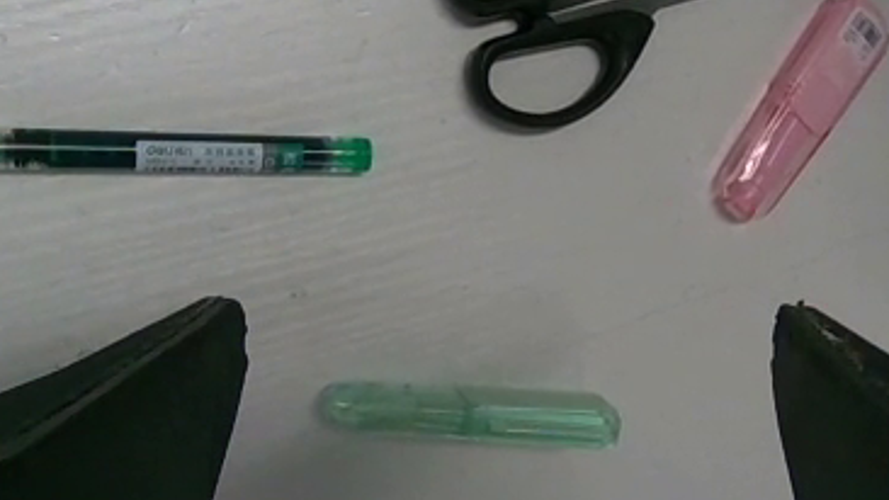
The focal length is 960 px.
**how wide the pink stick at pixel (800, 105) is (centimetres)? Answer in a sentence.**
The real width of the pink stick at pixel (800, 105) is roughly 2.5 cm.

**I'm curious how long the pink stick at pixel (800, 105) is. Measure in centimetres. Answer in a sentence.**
Based on the photo, the length of the pink stick at pixel (800, 105) is estimated at 8.6 cm.

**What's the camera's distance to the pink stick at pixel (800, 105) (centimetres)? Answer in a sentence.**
Measured from the camera, the pink stick at pixel (800, 105) is 30.9 cm away.

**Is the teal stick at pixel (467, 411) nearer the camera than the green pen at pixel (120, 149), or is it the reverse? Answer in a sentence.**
Between the teal stick at pixel (467, 411) and the green pen at pixel (120, 149), the lens is nearest to the green pen.

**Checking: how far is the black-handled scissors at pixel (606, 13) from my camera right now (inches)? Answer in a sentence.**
From the viewpoint of this photo, the black-handled scissors at pixel (606, 13) is 11.1 in away.

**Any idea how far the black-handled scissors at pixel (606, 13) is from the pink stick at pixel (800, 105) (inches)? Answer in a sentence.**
The vector from the black-handled scissors at pixel (606, 13) to the pink stick at pixel (800, 105) has a length of 2.9 in.

